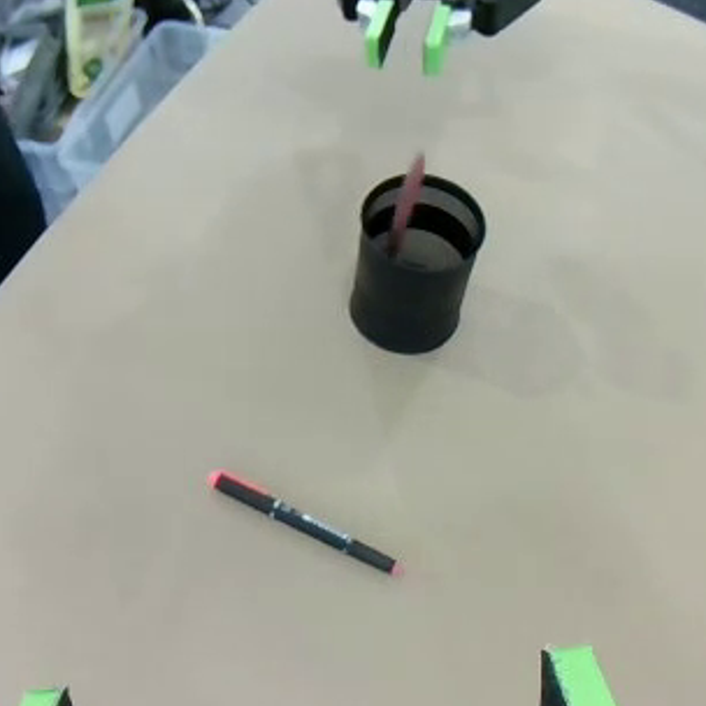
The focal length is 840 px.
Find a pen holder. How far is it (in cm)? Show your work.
Location: (414, 296)
Edges: (384, 350), (436, 176)
Size in the image = √((436 - 384)² + (350 - 176)²) = 182 px
True size ≈ 12.8 cm
Distance = focal length × true size / size in the image = 840 × 12.8 / 182 = 59.1 cm
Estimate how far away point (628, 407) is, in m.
0.59
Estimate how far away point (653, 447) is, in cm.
57.5
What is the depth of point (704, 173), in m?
0.70
